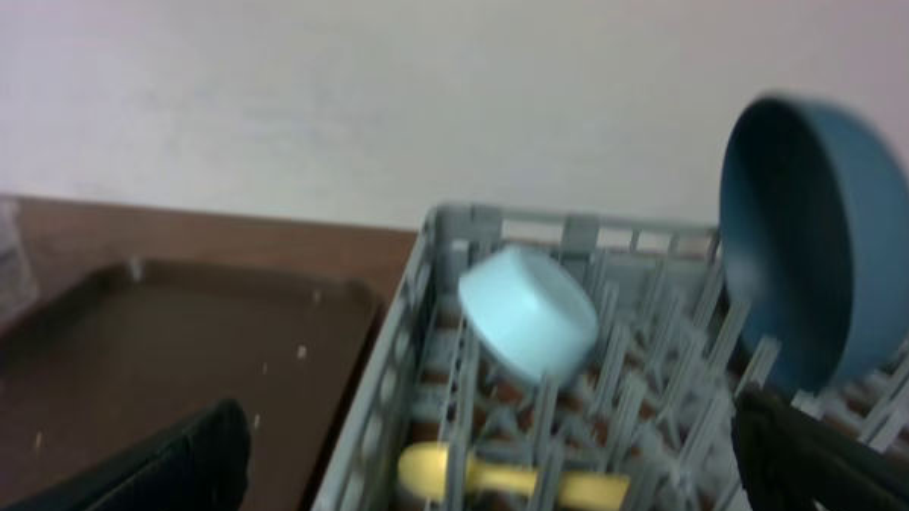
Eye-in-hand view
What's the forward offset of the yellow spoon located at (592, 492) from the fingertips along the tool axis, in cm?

14.9 centimetres.

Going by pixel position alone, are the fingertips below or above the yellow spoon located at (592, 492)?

Above.

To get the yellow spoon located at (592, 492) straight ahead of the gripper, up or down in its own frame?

Down.

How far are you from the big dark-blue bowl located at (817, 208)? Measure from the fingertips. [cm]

36.2 centimetres.

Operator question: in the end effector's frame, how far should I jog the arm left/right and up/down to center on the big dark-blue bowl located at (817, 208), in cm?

Right: 24.1 centimetres, down: 4.4 centimetres.

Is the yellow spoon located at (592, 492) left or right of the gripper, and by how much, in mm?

Right: 70 millimetres.

